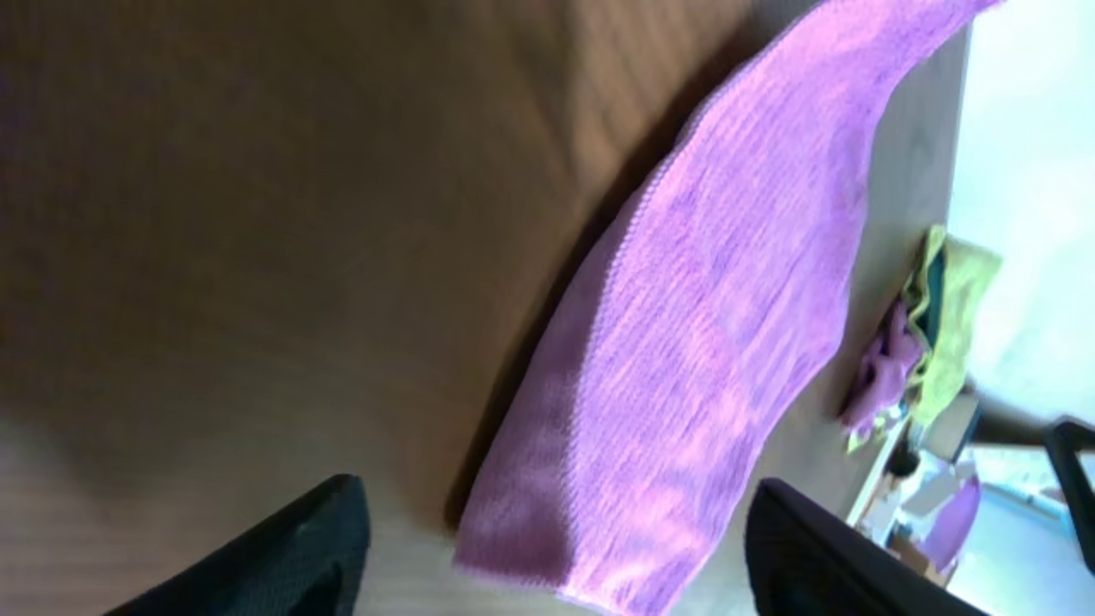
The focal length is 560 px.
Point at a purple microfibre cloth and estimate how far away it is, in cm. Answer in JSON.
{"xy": [895, 349], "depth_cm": 59.3}
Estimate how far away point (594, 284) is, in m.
0.172
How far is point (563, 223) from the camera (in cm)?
17.0
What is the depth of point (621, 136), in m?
0.175
